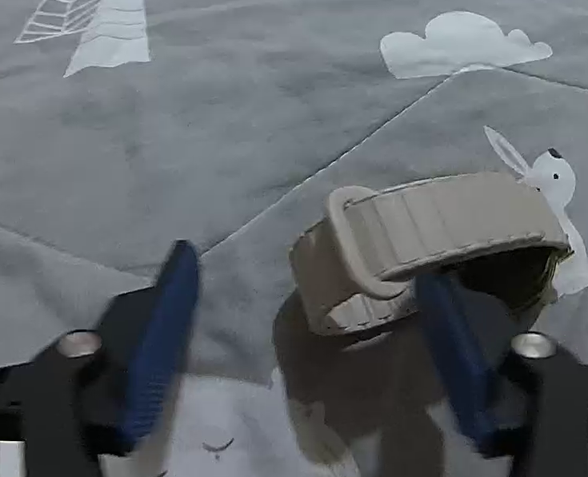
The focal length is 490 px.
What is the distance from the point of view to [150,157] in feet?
0.51

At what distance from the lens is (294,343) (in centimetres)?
13.4

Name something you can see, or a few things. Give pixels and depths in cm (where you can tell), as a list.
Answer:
- grey quilt (225, 4): 18.6 cm
- beige watch band (423, 244)

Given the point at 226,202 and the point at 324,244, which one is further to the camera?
the point at 226,202

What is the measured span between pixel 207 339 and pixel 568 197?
0.13 m

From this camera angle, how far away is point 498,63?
0.598 ft

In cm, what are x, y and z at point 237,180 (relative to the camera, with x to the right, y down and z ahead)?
(-1.8, -1.8, 15.4)

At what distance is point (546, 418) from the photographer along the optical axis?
61mm

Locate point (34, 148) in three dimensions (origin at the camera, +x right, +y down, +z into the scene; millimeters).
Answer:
(-90, -27, 152)

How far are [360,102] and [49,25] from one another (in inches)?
5.27

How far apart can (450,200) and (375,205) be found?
1.9cm

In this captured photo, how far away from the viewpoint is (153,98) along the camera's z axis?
164 mm

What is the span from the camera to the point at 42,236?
0.460 ft

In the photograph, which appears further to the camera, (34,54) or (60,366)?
(34,54)

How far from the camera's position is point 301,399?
12.8cm

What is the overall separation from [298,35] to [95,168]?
93 mm

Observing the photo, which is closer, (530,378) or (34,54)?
(530,378)

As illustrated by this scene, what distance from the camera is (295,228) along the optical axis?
14.8 centimetres
